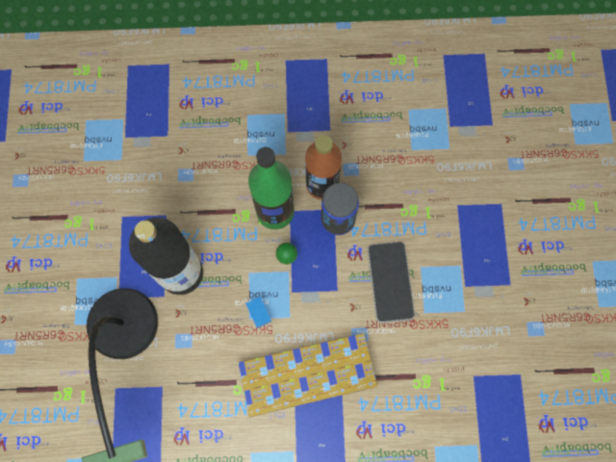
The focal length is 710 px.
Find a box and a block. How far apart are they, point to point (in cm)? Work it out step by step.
Box: pixel (307, 374), depth: about 130.0 cm
Block: pixel (258, 312), depth: about 133.9 cm
Difference across the image: about 14.4 cm
Depth difference = 133.9 - 130.0 = 3.9 cm
Distance = sqrt(difference across the image^2 + depth difference^2) = sqrt(14.4^2 + 3.9^2) = 14.9 cm
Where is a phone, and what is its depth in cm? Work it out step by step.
Position in the image: (391, 282)
Edge pixels: (386, 243), (395, 320)
Size in the image = sqrt((395 - 386)^2 + (320 - 243)^2) = 78 px
Physical size: about 15.2 cm
Depth = focal length * physical size / size in the image = 710 * 15.2 / 78 = 138.4 cm
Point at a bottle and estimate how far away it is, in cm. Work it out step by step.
Position in the image: (166, 255)
Edge pixels: (149, 273), (184, 238)
Size in the image = sqrt((184 - 149)^2 + (273 - 238)^2) = 49 px
Physical size: about 8.3 cm
Depth = focal length * physical size / size in the image = 710 * 8.3 / 49 = 120.3 cm
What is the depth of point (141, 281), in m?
1.376
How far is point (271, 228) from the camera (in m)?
1.397
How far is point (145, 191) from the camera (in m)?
1.426
